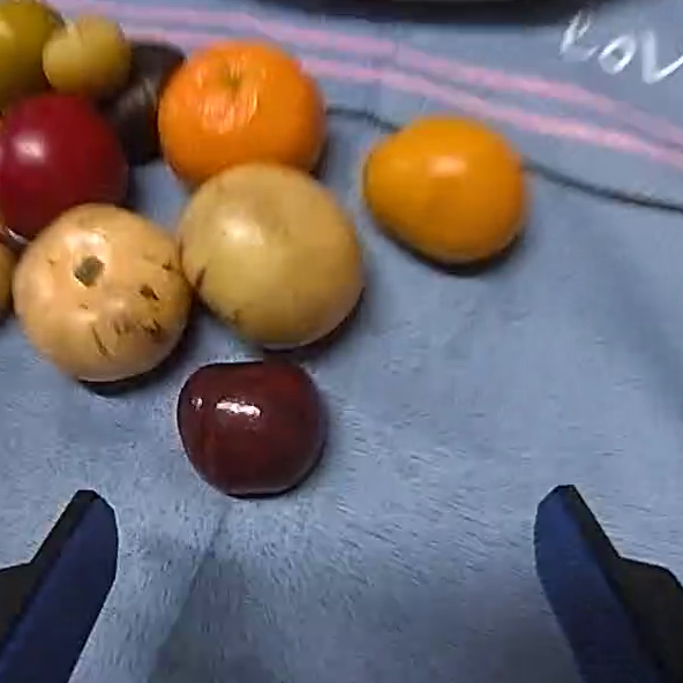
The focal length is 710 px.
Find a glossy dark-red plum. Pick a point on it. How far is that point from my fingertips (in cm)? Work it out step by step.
Where the fingertips would meet: pixel (333, 510), depth ≈ 12.9 cm
Glossy dark-red plum: pixel (252, 425), depth ≈ 14.6 cm
Forward = object depth − fingertip depth = 14.6 − 12.9 = 1.7 cm
Right of the fingertips ≈ -1.7 cm
Down from the fingertips ≈ -1.4 cm
Distance = √(forward² + right² + down²) = √(1.7² + (-1.7)² + (-1.4)²) = 2.8 cm
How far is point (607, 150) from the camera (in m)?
0.203
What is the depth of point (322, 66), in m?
0.229
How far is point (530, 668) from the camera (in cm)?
13.2
